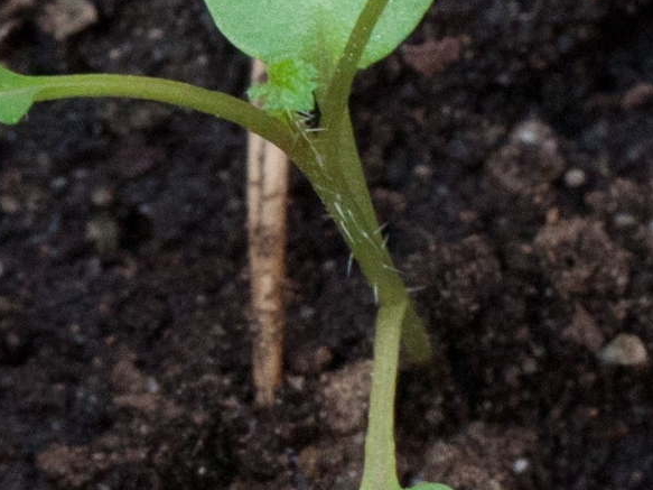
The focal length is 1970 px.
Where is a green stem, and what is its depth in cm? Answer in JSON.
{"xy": [300, 153], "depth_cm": 10.7}
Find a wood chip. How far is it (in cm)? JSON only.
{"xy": [267, 239], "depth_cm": 12.6}
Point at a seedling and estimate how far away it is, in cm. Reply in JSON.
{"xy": [316, 49], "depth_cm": 11.2}
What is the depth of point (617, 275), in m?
0.12
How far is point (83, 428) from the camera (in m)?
0.12
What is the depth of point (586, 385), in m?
0.12
